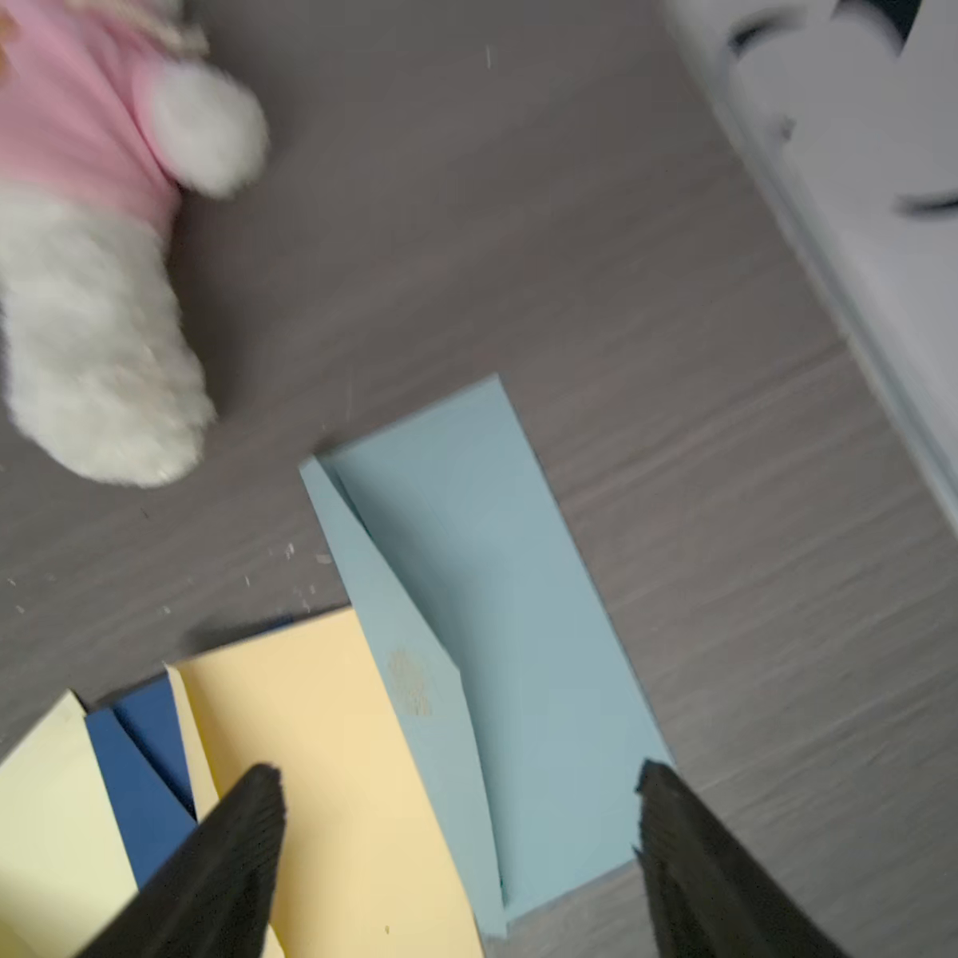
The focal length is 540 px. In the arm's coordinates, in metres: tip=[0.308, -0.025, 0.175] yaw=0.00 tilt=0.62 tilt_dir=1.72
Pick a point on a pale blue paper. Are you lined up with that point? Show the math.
Pale blue paper: pixel (442, 484)
Where the gripper would land, going straight down: (508, 652)
Offset right in the image ≈ -0.033 m
Offset up in the image ≈ 0.076 m
Image right, in the arm's axes = (cos(yaw), sin(yaw)) = (cos(0.00), sin(0.00)) = (1.000, 0.000)
Image up, in the arm's axes = (-sin(yaw), cos(yaw)) = (0.000, 1.000)
Move = offset right · image right + offset up · image up = -0.033 · (1.000, 0.000) + 0.076 · (0.000, 1.000) = (-0.033, 0.076) m
Goal = tip + move = (0.308, -0.025) + (-0.033, 0.076) = (0.275, 0.051) m
Length of the move = √((-0.033)² + 0.076²) = 0.083 m
Lined up (within 0.02 m)? 0.083 ≥ 0.02, so no
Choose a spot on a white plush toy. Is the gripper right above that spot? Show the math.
White plush toy: pixel (16, 121)
Where the gripper would land, going straight down: (508, 652)
Offset right in the image ≈ -0.190 m
Offset up in the image ≈ 0.198 m
Image right, in the arm's axes = (cos(yaw), sin(yaw)) = (cos(0.00), sin(0.00)) = (1.000, 0.000)
Image up, in the arm's axes = (-sin(yaw), cos(yaw)) = (0.000, 1.000)
Move = offset right · image right + offset up · image up = -0.190 · (1.000, 0.000) + 0.198 · (0.000, 1.000) = (-0.190, 0.198) m
Goal = tip + move = (0.308, -0.025) + (-0.190, 0.198) = (0.118, 0.173) m
Length of the move = √((-0.190)² + 0.198²) = 0.274 m
Lined up (within 0.02 m)? 0.274 ≥ 0.02, so no
